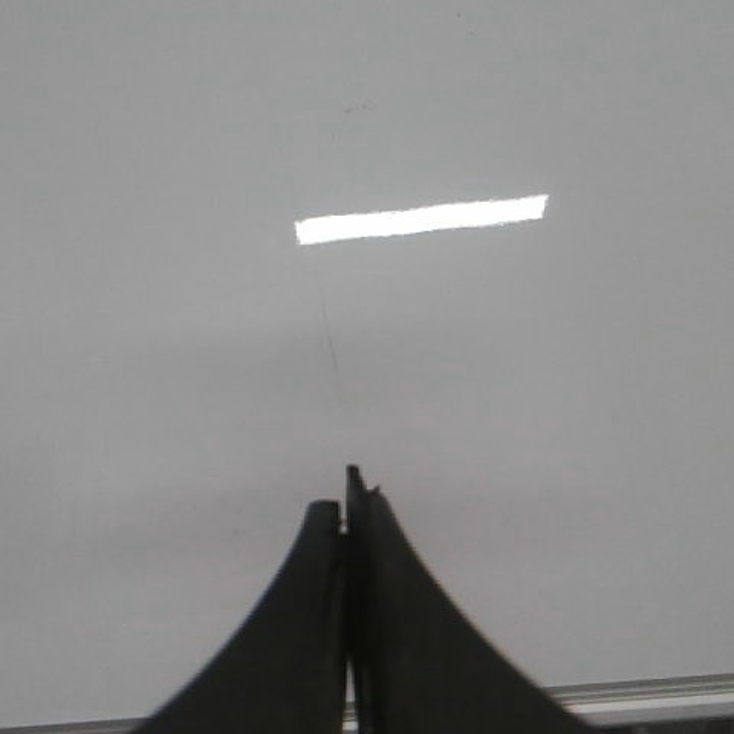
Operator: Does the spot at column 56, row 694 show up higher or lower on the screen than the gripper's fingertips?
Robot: Lower
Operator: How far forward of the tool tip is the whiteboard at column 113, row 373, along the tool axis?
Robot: 0.196 m
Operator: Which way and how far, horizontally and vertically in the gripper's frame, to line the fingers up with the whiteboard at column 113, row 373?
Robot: Left 0.099 m; down 0.051 m
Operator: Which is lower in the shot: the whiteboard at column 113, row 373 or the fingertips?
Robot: The fingertips
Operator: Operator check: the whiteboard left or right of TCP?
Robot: Left
